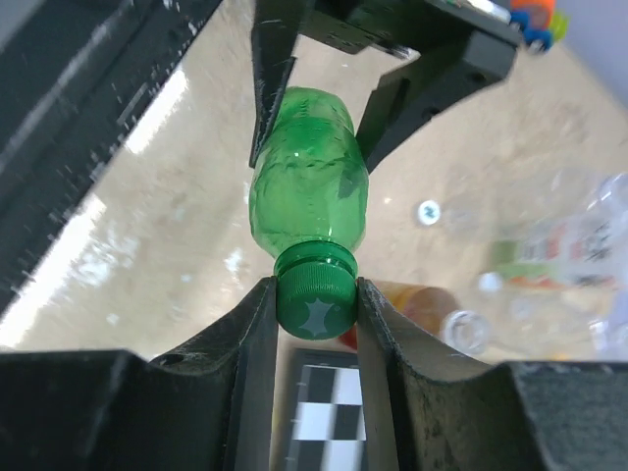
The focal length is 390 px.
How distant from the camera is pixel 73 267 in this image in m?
0.326

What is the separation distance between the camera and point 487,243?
512 mm

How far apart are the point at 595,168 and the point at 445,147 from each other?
1.007 ft

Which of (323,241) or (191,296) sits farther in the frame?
(191,296)

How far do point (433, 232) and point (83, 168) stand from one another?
377 millimetres

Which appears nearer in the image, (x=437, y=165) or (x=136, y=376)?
(x=136, y=376)

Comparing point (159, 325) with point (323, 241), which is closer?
point (323, 241)

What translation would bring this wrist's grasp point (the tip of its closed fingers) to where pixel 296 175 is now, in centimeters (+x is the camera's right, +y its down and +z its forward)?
(-0.9, -4.6, 1.4)

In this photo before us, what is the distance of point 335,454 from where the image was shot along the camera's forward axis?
7.3cm

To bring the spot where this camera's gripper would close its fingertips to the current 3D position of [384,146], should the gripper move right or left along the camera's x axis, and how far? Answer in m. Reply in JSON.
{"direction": "right", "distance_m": 0.034}

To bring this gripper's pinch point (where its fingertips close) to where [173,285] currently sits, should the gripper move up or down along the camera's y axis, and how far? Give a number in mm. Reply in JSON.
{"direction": "down", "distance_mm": 23}

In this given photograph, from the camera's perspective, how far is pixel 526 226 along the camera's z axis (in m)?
0.475

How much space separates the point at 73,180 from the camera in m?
0.327

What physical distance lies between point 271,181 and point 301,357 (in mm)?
104

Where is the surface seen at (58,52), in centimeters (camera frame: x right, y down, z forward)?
(-22.5, -16.1, 32.5)

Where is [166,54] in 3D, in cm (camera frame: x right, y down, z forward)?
(-14.8, -17.8, 36.4)

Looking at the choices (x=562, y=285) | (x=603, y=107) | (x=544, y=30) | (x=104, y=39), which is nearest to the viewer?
(x=104, y=39)

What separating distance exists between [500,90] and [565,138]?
14.5 centimetres

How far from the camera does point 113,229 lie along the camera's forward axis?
0.340 meters

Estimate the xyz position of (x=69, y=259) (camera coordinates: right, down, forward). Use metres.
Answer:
(-0.215, 0.015, 0.325)

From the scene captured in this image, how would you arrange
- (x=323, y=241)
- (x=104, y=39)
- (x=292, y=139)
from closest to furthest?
(x=323, y=241) < (x=292, y=139) < (x=104, y=39)

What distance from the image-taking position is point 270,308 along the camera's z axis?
118 mm

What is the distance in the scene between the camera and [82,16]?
0.335 metres

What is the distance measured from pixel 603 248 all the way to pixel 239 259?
36.4 centimetres

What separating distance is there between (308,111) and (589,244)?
13.90 inches

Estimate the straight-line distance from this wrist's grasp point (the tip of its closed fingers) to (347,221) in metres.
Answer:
0.031

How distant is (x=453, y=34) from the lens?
0.149 metres
